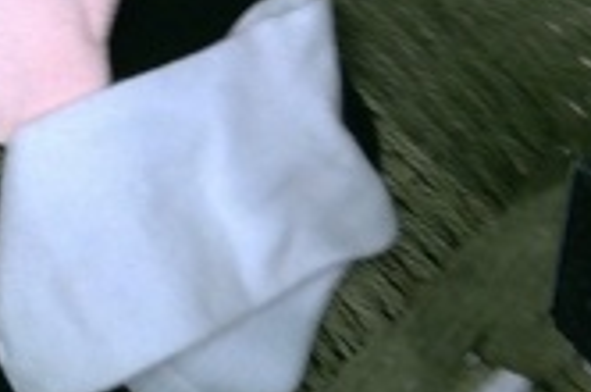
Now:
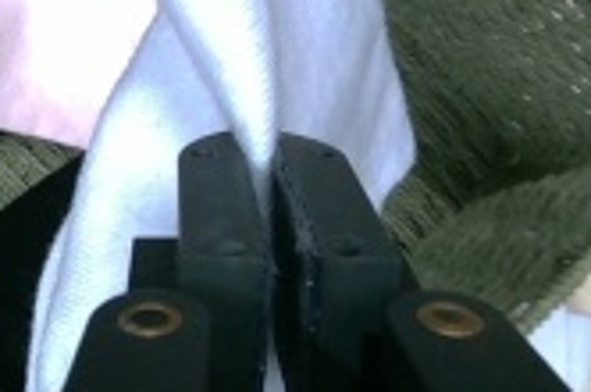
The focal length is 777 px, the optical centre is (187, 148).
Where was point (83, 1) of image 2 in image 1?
out of view
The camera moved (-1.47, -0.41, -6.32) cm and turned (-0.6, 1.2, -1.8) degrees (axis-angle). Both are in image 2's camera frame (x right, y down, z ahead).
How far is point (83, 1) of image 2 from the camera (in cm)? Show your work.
In image 1: out of view, so can't triangulate
Depth: about 30.4 cm
